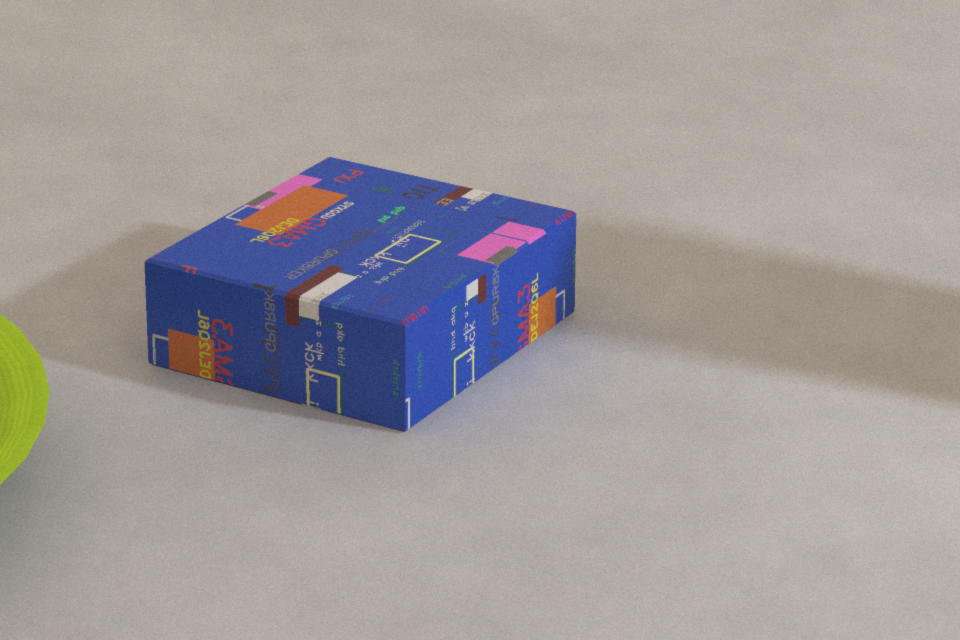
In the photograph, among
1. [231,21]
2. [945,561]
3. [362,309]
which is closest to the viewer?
[945,561]

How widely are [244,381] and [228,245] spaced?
3.3cm

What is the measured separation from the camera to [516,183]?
861 millimetres

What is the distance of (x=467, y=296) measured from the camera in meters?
0.732

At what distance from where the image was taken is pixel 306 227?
760 mm

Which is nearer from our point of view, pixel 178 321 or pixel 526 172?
pixel 178 321

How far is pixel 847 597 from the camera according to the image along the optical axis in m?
0.653

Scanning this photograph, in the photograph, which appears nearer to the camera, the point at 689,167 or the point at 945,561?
the point at 945,561

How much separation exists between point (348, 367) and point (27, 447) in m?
0.085

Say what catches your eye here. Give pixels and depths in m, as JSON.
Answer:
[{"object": "box", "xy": [361, 291], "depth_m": 0.726}]

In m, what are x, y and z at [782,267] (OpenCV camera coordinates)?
(0.076, -0.013, 0.809)

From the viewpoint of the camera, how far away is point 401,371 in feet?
2.346

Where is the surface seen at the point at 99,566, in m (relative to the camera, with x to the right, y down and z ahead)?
(-0.078, 0.051, 0.663)

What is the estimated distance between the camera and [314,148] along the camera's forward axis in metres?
0.884

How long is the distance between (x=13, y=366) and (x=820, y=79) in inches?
12.41

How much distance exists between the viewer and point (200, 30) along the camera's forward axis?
975mm

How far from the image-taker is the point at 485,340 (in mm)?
744

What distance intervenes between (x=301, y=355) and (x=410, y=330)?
3.0 centimetres
